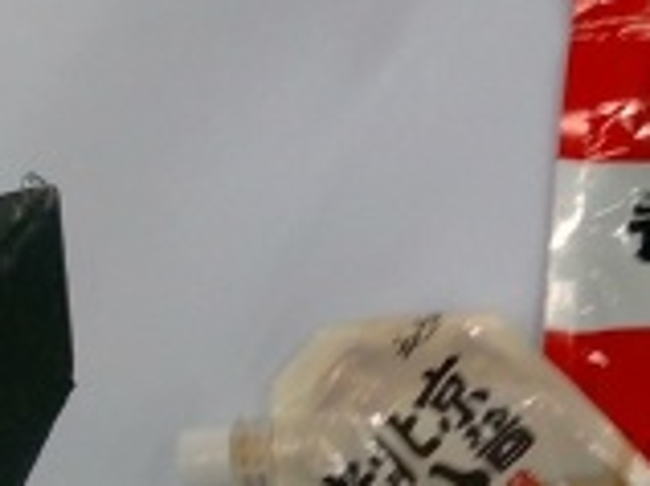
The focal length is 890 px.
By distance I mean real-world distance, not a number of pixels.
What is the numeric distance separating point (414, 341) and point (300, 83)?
4.50 inches

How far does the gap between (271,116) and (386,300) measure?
0.082 meters

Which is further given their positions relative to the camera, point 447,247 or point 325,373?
point 447,247

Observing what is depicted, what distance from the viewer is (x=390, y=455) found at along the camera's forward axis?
0.252m

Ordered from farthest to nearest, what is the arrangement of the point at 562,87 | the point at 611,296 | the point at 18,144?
1. the point at 18,144
2. the point at 562,87
3. the point at 611,296

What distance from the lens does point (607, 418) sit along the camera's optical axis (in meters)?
0.239

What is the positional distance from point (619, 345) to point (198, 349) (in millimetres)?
126

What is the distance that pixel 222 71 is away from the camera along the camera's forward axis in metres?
0.328

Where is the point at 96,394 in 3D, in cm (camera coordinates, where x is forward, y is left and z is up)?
(28.4, 7.3, -4.8)

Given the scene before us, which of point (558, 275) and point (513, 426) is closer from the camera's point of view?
point (513, 426)

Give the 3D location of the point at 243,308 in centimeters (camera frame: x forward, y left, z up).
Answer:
(28.6, 2.6, -2.1)

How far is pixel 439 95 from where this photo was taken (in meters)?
0.305

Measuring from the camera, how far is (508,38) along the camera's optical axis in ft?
1.015

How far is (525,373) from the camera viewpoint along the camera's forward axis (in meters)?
0.239

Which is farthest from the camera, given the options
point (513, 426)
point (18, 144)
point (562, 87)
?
point (18, 144)

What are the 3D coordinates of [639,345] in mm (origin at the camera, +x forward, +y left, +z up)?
(244, -85, -27)

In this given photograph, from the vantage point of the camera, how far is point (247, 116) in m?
0.317

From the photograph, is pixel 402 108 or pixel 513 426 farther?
pixel 402 108

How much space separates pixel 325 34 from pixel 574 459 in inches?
6.94

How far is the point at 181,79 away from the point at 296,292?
0.100m

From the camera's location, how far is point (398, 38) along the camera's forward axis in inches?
12.55

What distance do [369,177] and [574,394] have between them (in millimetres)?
101

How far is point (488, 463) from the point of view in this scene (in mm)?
233
